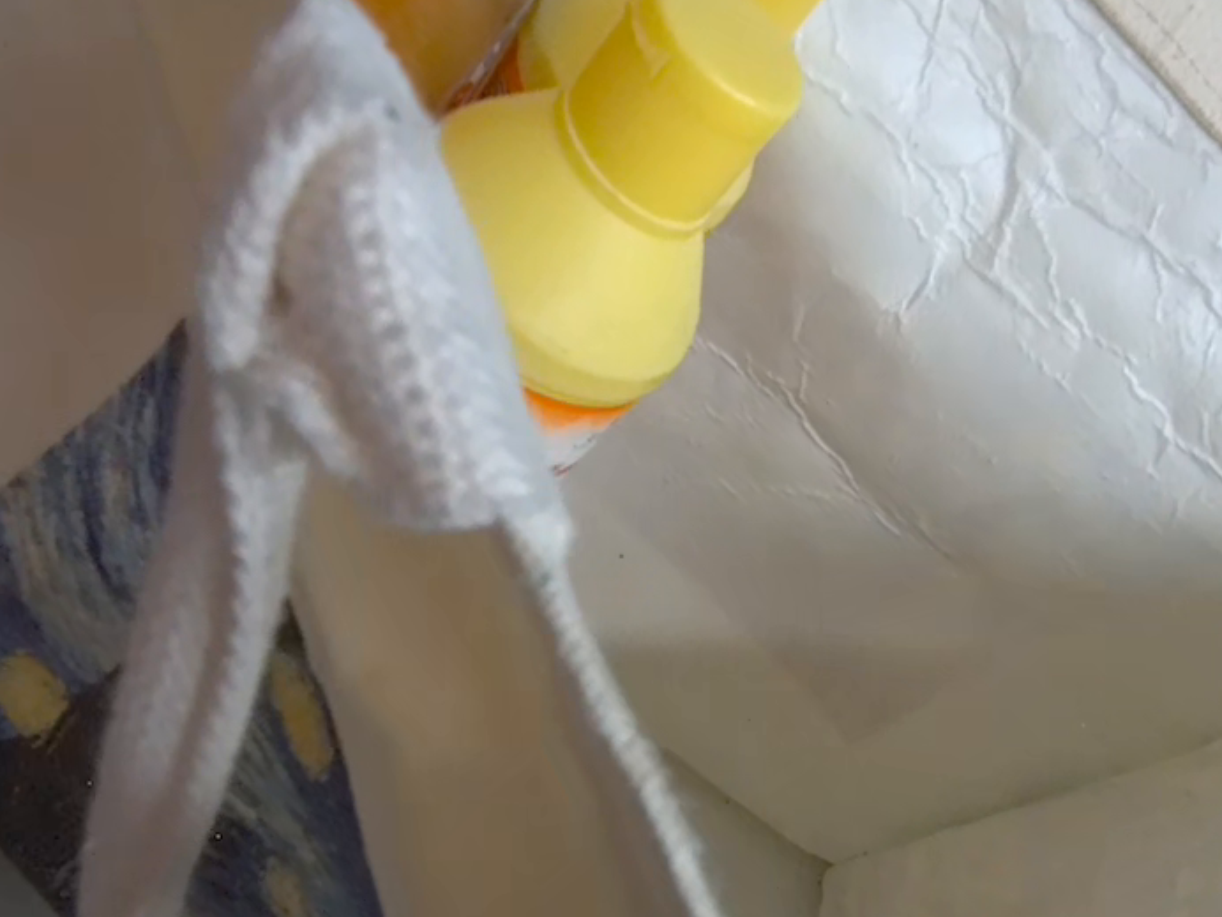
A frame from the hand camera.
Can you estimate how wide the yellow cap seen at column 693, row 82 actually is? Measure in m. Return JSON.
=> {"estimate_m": 0.027}
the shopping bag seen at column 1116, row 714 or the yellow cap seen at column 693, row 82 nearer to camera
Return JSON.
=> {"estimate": "yellow cap"}
